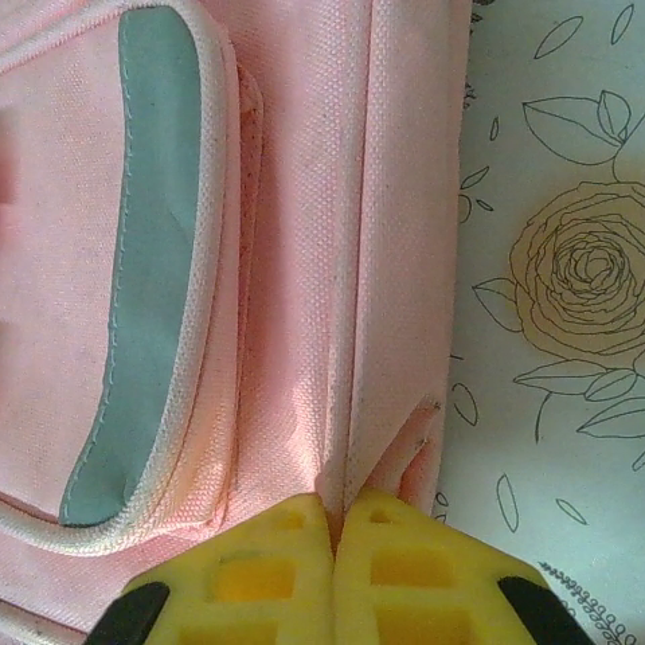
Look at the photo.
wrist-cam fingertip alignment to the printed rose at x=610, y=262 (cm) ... right: 6.1, then up: 3.5
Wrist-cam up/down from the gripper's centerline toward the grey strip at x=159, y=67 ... up
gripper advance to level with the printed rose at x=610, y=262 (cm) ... 3.9
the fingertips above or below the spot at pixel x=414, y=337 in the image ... below
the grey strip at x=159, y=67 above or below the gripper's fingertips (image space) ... above
